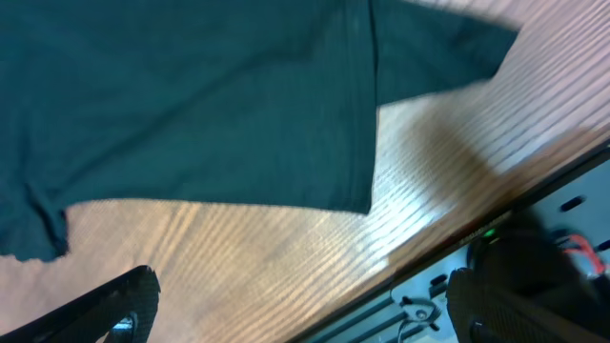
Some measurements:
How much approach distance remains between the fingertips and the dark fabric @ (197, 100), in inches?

About 8.8 in.

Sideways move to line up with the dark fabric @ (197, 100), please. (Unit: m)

Left by 0.101 m.

